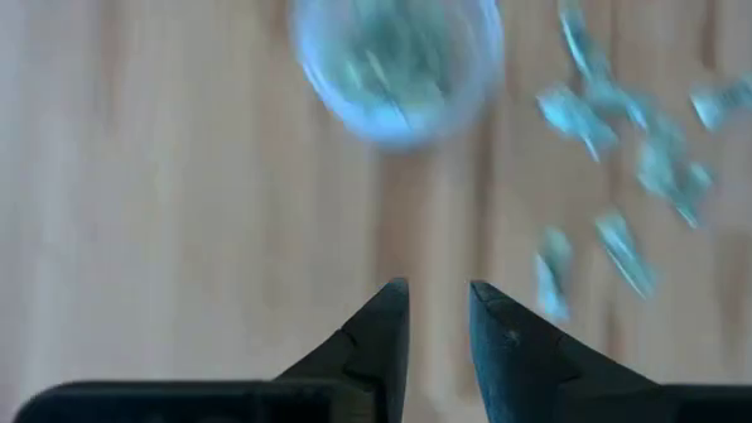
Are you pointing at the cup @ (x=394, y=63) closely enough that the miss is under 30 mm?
No.

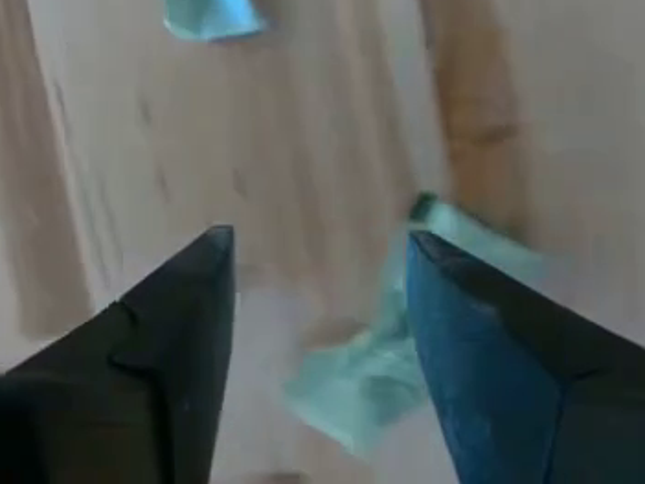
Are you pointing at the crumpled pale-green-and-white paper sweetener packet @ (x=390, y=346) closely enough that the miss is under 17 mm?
No.

